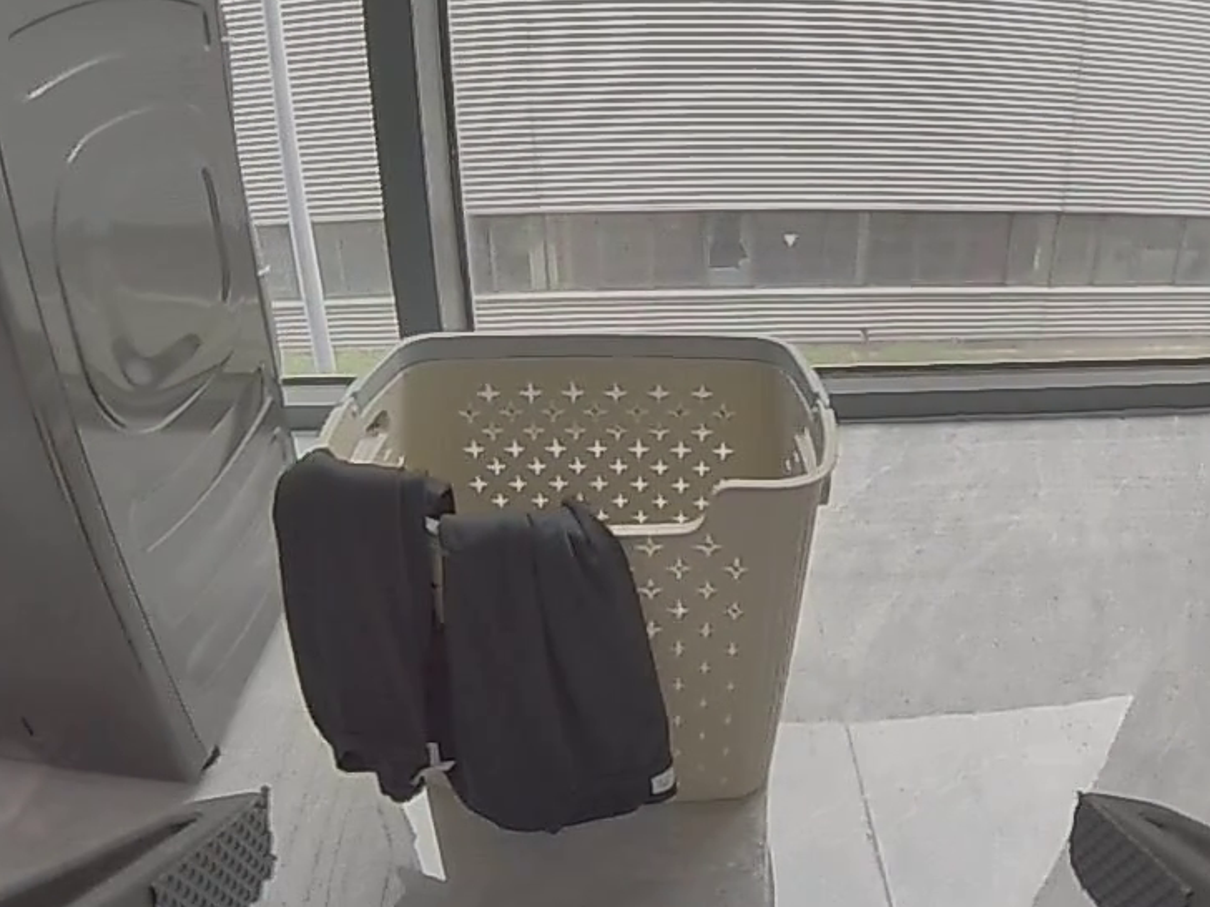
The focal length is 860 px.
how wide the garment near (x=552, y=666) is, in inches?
5.6 in.
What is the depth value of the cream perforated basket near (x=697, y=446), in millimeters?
818 mm.
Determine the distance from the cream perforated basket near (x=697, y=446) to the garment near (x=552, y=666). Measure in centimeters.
29.8 cm.
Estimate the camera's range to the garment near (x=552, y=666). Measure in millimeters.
576 mm.
